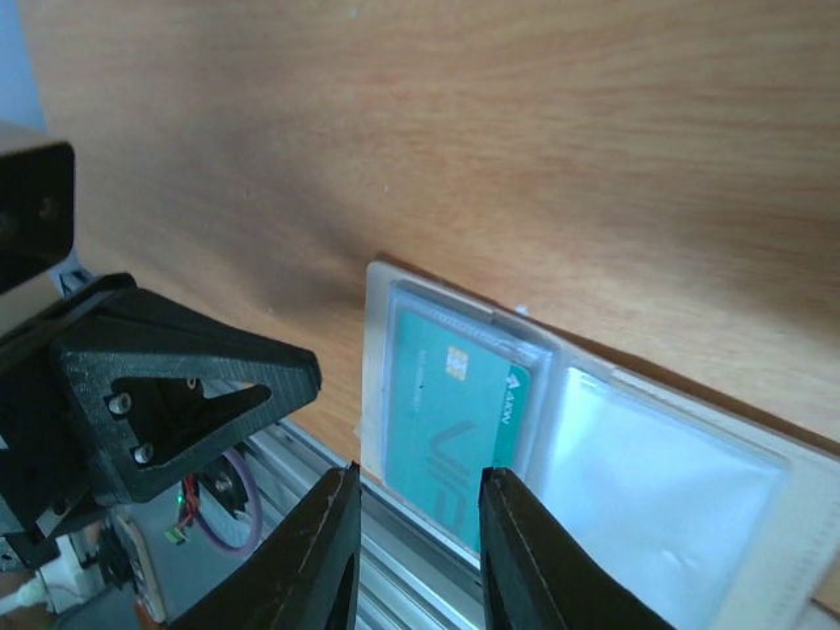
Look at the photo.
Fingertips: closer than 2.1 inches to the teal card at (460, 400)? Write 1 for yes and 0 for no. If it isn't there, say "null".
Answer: 0
